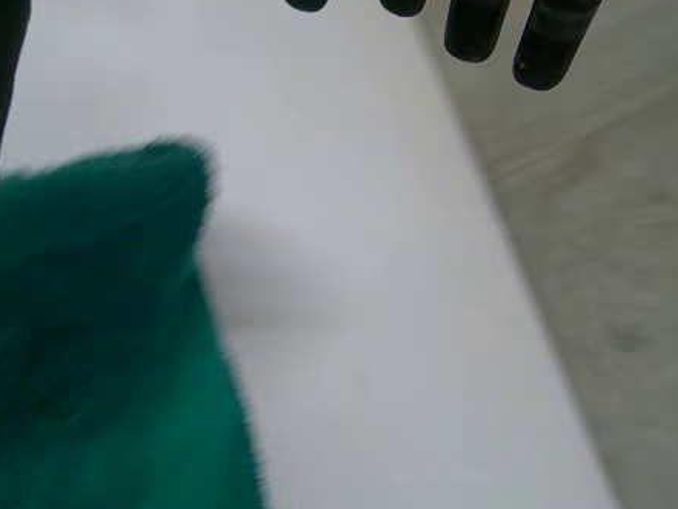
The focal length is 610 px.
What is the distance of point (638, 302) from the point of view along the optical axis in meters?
0.604

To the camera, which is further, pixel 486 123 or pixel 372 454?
pixel 486 123

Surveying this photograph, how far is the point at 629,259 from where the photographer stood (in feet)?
1.999

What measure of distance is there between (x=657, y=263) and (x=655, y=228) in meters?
0.033

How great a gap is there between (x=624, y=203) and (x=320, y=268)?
1.150 feet

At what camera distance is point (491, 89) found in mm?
699

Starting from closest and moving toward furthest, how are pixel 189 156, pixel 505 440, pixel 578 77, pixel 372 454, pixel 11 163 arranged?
1. pixel 189 156
2. pixel 11 163
3. pixel 372 454
4. pixel 505 440
5. pixel 578 77

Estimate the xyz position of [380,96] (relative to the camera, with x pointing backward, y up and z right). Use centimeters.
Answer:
(-60.3, 15.8, 4.1)

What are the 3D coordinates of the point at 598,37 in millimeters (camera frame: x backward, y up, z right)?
(-632, 223, 265)

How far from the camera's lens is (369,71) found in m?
0.609

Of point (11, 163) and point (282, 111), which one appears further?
point (282, 111)

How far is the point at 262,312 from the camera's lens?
37.4 centimetres

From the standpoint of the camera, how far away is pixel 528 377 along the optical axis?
0.580m

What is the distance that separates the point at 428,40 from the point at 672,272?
1.246 feet

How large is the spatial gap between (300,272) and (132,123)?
146mm

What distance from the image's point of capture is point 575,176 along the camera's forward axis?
25.27 inches

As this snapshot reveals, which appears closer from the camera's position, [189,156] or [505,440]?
[189,156]

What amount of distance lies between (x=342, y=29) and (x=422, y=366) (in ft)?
1.129

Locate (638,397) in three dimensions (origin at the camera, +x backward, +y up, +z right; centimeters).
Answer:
(-60.2, -13.4, 28.1)

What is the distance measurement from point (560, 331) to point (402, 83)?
306 millimetres

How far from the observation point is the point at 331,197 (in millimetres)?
471

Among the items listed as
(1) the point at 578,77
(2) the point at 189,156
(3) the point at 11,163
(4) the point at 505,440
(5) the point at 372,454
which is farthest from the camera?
(1) the point at 578,77

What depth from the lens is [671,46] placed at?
59.4cm
